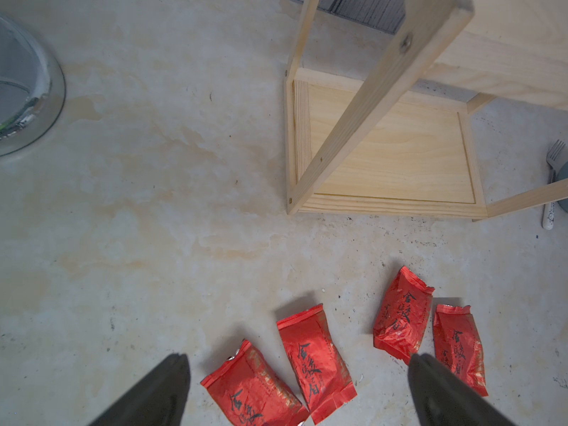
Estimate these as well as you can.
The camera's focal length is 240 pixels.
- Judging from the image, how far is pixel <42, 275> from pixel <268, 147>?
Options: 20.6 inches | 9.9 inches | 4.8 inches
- 9.9 inches
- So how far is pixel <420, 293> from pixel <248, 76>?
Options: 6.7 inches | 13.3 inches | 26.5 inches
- 13.3 inches
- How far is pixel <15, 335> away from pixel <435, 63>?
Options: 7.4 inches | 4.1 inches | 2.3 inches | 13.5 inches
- 13.5 inches
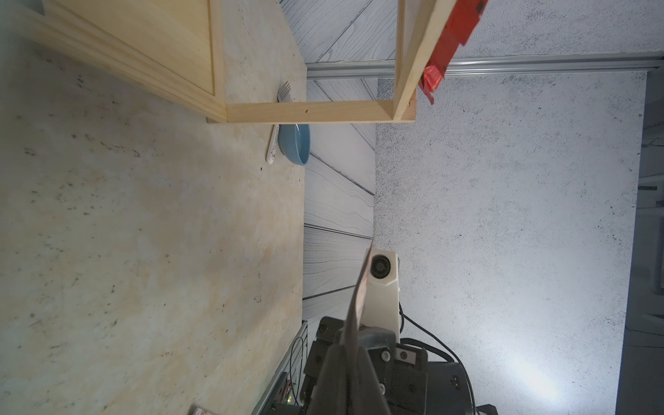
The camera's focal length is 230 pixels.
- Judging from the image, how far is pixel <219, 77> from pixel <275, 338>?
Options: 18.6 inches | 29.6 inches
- 18.6 inches
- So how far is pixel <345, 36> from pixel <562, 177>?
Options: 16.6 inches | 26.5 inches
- 26.5 inches
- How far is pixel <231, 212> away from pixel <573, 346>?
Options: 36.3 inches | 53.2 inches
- 36.3 inches
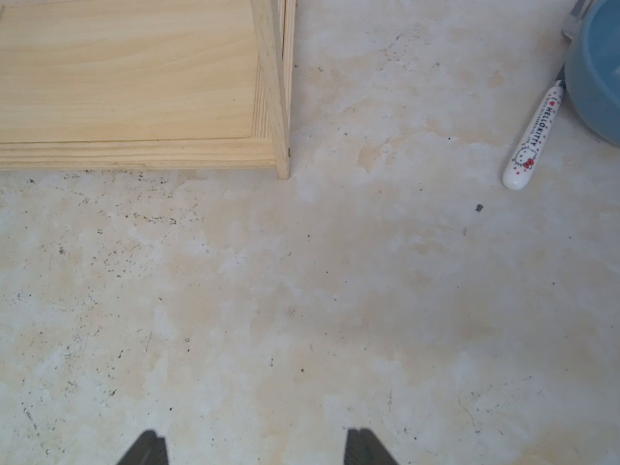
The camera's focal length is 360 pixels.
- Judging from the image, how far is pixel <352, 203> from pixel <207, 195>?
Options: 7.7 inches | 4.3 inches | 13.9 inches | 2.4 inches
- 4.3 inches
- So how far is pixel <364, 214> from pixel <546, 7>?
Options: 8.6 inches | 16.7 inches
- 8.6 inches
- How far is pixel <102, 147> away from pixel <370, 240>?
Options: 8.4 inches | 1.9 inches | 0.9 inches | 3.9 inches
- 8.4 inches
